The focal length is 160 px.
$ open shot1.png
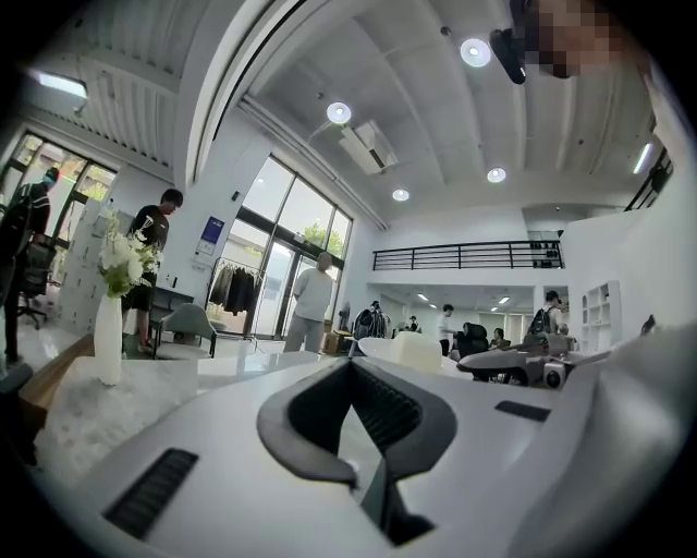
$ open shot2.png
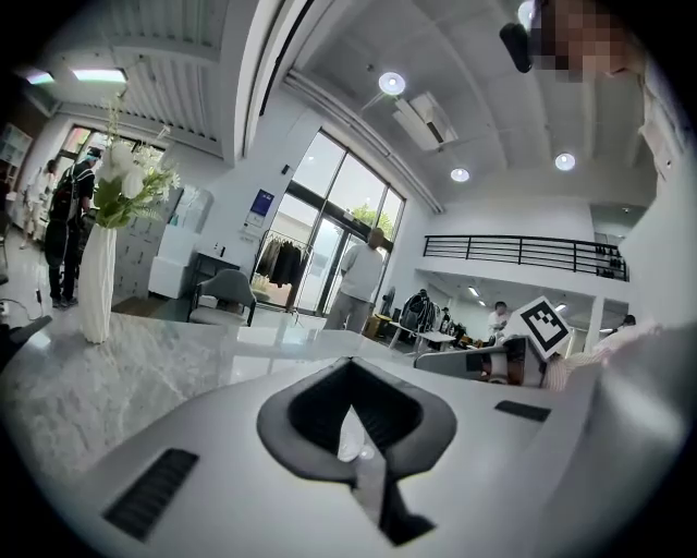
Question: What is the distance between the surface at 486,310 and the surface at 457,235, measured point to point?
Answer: 3.51 m

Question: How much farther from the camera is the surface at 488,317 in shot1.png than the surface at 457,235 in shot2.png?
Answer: 1.70 m

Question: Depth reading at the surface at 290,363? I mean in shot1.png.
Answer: 0.79 m

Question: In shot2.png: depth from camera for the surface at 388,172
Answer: 4.16 m

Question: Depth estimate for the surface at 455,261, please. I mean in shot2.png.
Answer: 4.32 m

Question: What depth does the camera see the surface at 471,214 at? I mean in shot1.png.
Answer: 4.39 m

